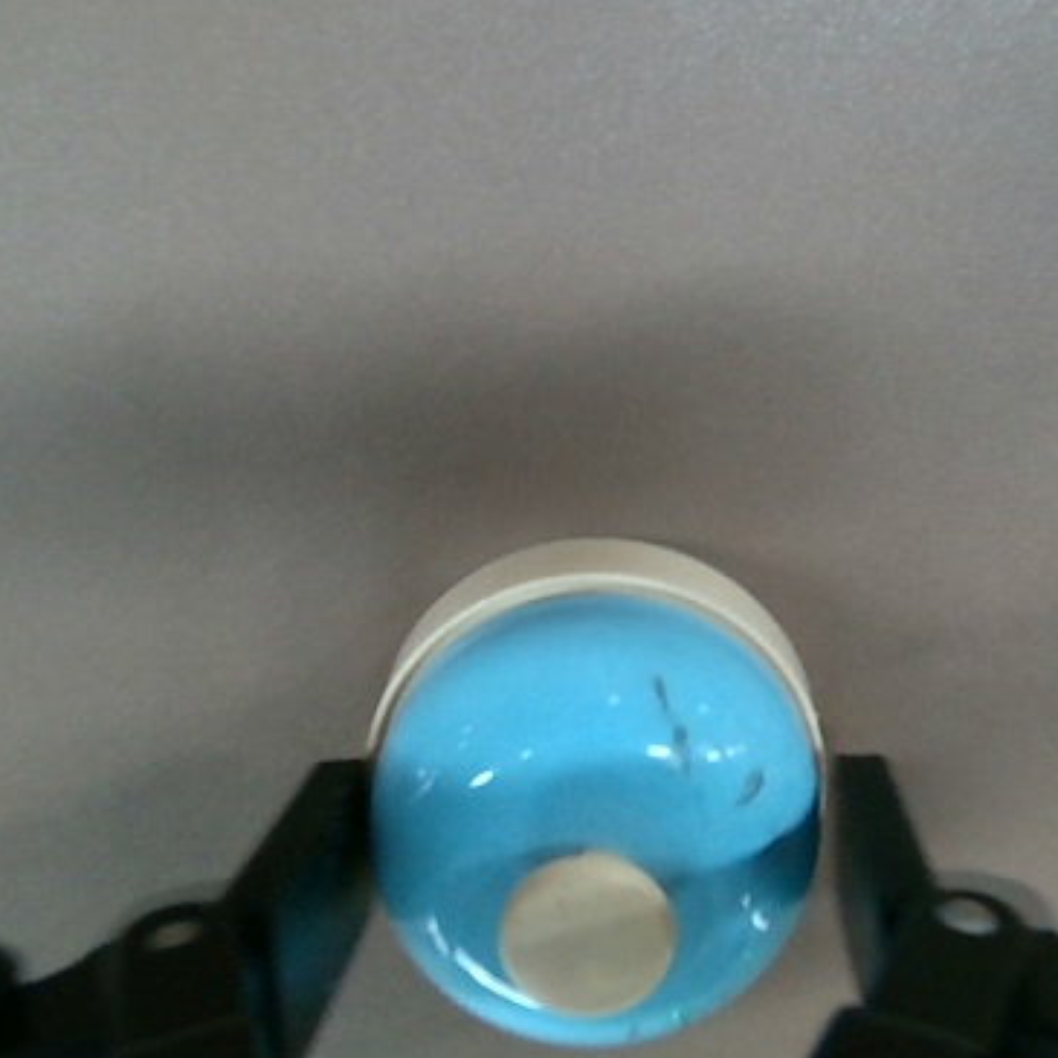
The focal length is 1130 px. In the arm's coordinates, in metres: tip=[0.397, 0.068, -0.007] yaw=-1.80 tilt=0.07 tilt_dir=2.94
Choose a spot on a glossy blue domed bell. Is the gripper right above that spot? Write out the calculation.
Glossy blue domed bell: at (598, 810)
Going straight down, the gripper lands at: (599, 804)
Offset right in the image ≈ 0.002 m
Offset up in the image ≈ 0.021 m
Image right, in the arm's axes = (cos(yaw), sin(yaw)) = (cos(-1.80), sin(-1.80)) = (-0.227, -0.974)
Image up, in the arm's axes = (-sin(yaw), cos(yaw)) = (0.974, -0.227)
Move = offset right * image right + offset up * image up = 0.002 * (-0.227, -0.974) + 0.021 * (0.974, -0.227) = (0.020, -0.007) m
Goal = tip + move = (0.397, 0.068) + (0.020, -0.007) = (0.417, 0.061) m
Distance to move = sqrt(0.020^2 + (-0.007)^2) = 0.021 m
Lined up (within 0.02 m)? 0.021 >= 0.02, so no
